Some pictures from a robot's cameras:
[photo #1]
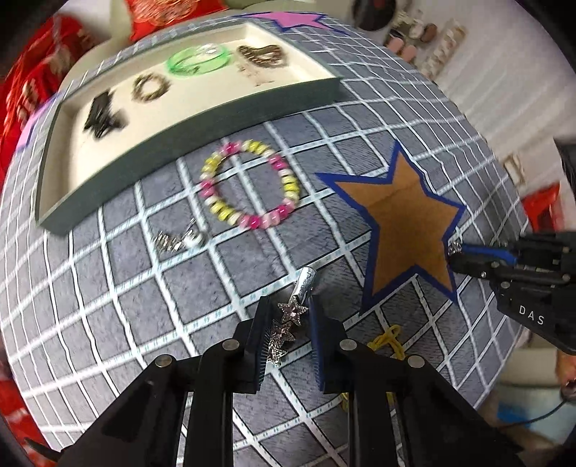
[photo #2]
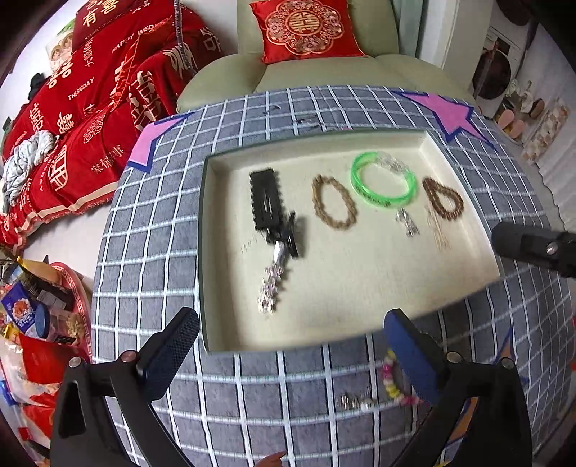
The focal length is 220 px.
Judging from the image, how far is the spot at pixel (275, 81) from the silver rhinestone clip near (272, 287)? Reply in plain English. The distance separating the spot at pixel (275, 81) and the silver rhinestone clip near (272, 287) is roughly 65.1 cm.
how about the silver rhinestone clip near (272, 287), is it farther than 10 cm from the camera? yes
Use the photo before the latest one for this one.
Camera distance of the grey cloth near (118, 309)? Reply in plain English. The grey cloth near (118, 309) appears at a camera distance of 11.1 cm.
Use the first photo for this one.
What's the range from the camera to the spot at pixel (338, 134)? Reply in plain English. The depth at the spot at pixel (338, 134) is 17.5 cm.
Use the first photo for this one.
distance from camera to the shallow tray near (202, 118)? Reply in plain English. The distance from the camera to the shallow tray near (202, 118) is 12.6 cm.
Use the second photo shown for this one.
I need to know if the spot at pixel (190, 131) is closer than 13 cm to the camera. no
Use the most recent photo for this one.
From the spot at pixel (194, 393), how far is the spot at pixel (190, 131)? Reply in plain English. The 3D distance between the spot at pixel (194, 393) and the spot at pixel (190, 131) comes to 37.2 cm.
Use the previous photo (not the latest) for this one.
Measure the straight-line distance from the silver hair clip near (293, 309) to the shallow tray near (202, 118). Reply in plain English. Going straight from the silver hair clip near (293, 309) to the shallow tray near (202, 118) covers 14.0 cm.
